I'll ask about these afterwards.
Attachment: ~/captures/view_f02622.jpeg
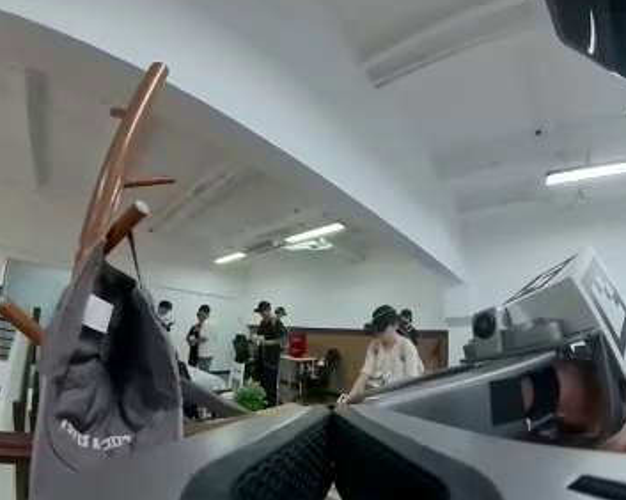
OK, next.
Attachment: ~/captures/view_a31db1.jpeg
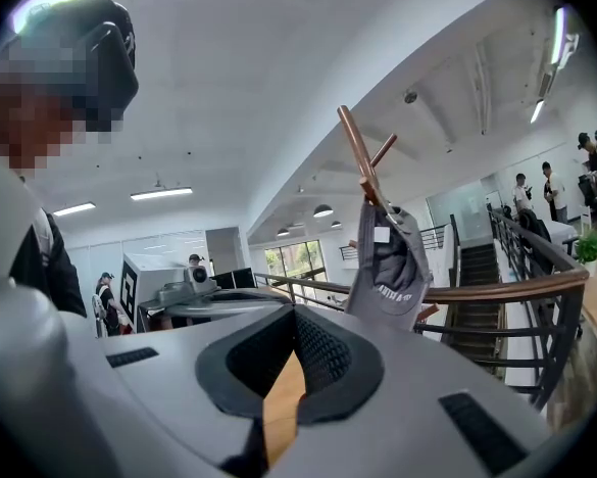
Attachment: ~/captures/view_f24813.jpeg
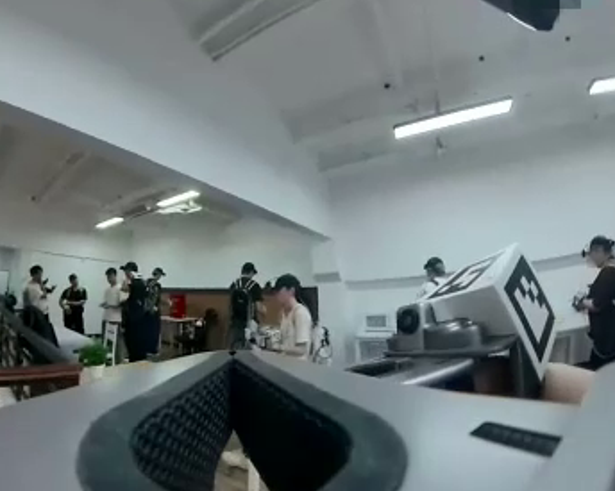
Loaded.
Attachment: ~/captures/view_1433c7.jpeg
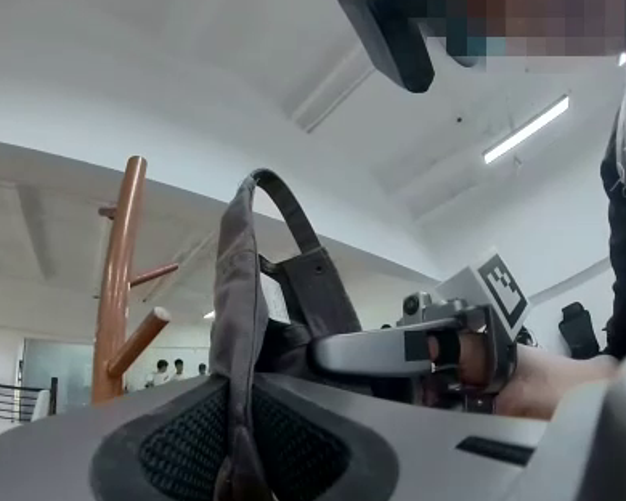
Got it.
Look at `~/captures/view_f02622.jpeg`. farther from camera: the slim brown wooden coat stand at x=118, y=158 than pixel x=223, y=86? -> Nope
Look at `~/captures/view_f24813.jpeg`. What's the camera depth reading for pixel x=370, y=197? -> 388 cm
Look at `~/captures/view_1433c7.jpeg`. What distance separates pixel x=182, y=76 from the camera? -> 131 cm
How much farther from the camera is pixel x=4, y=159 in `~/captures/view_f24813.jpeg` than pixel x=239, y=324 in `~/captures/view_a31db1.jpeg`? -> 234 cm
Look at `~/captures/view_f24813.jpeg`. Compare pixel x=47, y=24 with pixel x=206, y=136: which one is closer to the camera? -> Pixel x=47, y=24
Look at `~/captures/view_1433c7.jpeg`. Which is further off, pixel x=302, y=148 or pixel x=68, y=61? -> Pixel x=302, y=148
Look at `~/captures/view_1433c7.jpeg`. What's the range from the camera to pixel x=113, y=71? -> 89 cm
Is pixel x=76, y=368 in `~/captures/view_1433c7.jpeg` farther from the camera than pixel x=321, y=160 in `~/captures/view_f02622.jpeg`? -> Yep
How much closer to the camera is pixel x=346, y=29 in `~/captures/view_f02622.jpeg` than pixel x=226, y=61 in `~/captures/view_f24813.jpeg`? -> 32 cm
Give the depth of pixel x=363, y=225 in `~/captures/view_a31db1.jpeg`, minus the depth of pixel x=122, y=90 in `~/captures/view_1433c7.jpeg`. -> -60 cm
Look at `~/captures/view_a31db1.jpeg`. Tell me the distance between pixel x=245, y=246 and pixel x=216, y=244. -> 78 cm
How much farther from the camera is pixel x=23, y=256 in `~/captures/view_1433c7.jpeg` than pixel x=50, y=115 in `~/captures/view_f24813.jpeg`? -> 147 cm
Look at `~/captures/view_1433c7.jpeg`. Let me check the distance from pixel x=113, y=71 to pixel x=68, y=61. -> 28 cm
